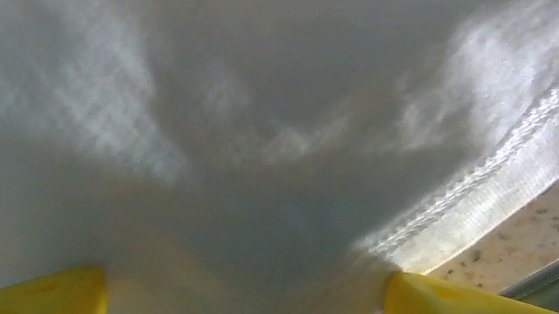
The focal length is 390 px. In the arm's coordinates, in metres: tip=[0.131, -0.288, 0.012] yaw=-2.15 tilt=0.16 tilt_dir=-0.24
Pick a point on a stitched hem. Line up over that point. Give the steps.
Stitched hem: at (479, 190)
Going straight down, the gripper lands at: (244, 291)
Error right in the picture: about 0.048 m
Error up in the picture: about 0.029 m
Picture right, in the arm's axes = (cos(yaw), sin(yaw)) = (cos(-2.15), sin(-2.15)) = (-0.547, -0.837)
Picture up, in the arm's axes = (-sin(yaw), cos(yaw)) = (0.837, -0.547)
Move = error right * picture right + error up * picture up = 0.048 * (-0.547, -0.837) + 0.029 * (0.837, -0.547) = (-0.002, -0.056) m
New position = tip + move = (0.131, -0.288) + (-0.002, -0.056) = (0.129, -0.344) m
Length of the move = sqrt((-0.002)^2 + (-0.056)^2) = 0.056 m
Lined up to begin with (within 0.02 m)? 0.056 >= 0.02, so no
